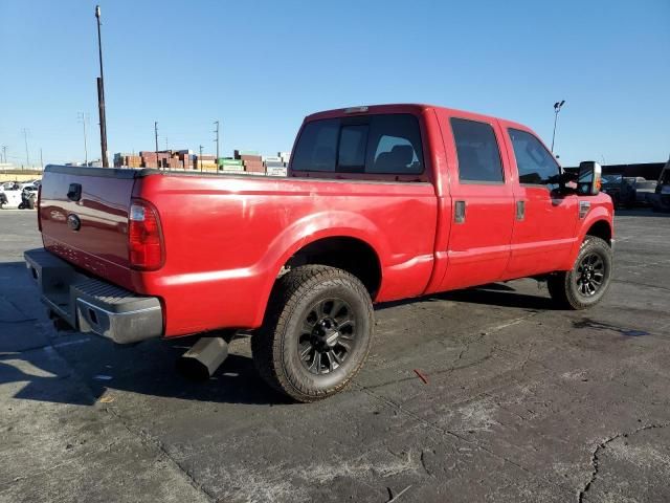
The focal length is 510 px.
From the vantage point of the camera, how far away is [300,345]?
3.23 metres

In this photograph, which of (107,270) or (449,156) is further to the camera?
(449,156)

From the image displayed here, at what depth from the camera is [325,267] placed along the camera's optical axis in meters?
3.27

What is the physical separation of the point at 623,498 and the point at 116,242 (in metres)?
2.76

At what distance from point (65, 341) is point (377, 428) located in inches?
115

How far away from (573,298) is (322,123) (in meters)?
3.25

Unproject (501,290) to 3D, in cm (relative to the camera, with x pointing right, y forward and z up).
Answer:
(215, 653, -50)

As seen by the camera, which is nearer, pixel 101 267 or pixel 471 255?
pixel 101 267

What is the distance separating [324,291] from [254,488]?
119 cm

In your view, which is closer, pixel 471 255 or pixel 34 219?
pixel 471 255

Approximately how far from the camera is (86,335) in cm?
449

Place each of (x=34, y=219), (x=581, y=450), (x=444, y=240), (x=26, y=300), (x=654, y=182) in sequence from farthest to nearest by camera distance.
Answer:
(x=654, y=182), (x=34, y=219), (x=26, y=300), (x=444, y=240), (x=581, y=450)

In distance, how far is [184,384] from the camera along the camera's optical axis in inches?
138

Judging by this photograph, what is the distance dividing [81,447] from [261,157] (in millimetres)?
52243

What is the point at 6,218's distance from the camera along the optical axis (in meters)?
18.2

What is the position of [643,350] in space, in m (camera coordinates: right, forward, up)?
(2.61, 4.30, -0.84)

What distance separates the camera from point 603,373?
3.78 m

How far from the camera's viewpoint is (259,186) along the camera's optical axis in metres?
2.80

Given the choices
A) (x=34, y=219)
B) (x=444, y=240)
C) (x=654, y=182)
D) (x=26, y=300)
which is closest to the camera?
(x=444, y=240)

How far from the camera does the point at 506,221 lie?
4.37 m

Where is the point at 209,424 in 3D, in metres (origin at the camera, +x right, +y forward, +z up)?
(-0.72, 2.93, -1.00)

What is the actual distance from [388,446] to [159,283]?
1.47 m

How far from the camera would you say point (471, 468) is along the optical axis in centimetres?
252
